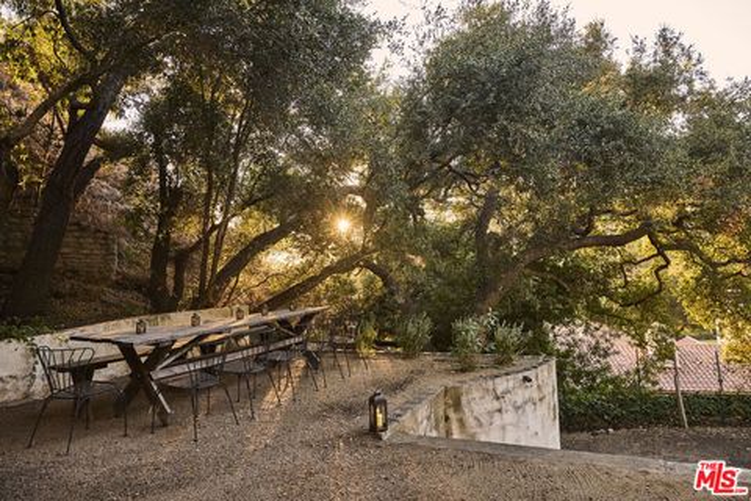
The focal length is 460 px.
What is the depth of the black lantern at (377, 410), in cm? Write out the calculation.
Endpoints: (378, 390), (379, 434)
True size ≈ 41.7 cm
Size in pixels = √((379 − 378)² + (434 − 390)²) = 44 px
Distance from the camera = focal length × true size / size in pixels = 460 × 41.7 / 44 = 436.0 cm
